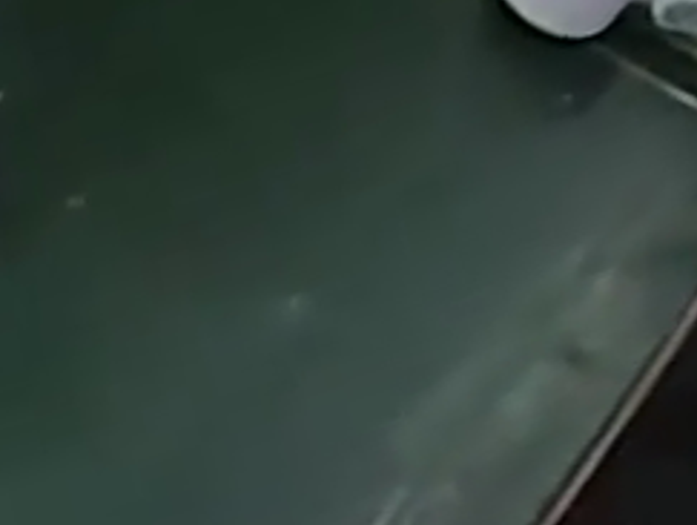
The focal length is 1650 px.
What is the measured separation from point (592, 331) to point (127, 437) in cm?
18.2

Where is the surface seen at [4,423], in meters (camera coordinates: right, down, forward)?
(-0.125, 0.058, 0.592)

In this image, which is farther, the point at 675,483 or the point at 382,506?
the point at 675,483

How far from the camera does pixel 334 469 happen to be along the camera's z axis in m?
0.585

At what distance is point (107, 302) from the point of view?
2.038 feet

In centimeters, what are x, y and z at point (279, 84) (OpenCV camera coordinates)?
(-3.2, -8.2, 76.0)

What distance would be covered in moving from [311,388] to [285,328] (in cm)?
2.7

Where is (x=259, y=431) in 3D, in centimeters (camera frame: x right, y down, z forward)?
(-3.2, 6.0, 58.6)

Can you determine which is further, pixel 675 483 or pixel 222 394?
pixel 675 483

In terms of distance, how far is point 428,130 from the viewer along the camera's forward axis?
725 millimetres

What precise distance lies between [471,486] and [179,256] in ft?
0.478

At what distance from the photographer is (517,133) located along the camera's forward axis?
0.713 meters

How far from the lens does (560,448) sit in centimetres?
60.2

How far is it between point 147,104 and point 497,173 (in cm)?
16.9

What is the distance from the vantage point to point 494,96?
725 mm

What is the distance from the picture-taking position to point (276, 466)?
581 millimetres

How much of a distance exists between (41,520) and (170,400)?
64mm

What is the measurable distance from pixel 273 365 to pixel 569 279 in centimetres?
13.0

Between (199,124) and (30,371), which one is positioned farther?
(199,124)

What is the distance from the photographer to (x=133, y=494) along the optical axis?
572 mm

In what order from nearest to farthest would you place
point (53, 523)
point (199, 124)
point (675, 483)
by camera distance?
point (53, 523), point (199, 124), point (675, 483)

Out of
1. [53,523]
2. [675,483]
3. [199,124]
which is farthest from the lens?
[675,483]

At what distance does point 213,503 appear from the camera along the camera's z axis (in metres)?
0.572
